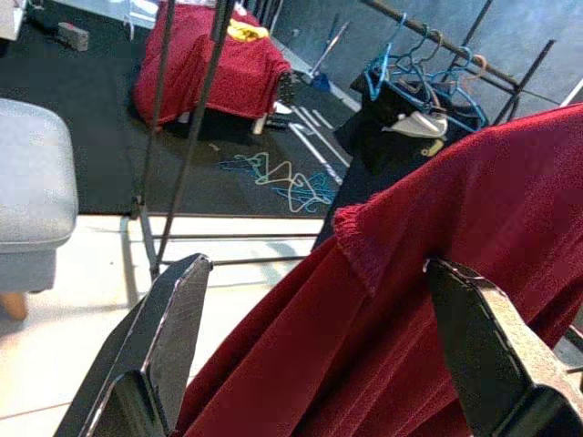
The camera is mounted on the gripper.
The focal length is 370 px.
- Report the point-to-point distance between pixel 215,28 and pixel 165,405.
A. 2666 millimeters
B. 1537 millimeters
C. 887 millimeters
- C. 887 millimeters
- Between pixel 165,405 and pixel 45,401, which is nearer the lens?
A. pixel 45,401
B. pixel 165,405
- B. pixel 165,405
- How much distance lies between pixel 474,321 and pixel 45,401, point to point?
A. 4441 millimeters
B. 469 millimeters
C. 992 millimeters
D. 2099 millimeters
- C. 992 millimeters
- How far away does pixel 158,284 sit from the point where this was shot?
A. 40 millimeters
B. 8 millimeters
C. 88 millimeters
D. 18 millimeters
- C. 88 millimeters
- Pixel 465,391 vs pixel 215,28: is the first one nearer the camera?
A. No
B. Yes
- B. Yes
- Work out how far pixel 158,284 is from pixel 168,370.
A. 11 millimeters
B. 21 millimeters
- B. 21 millimeters
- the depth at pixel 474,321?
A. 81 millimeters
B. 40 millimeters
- A. 81 millimeters
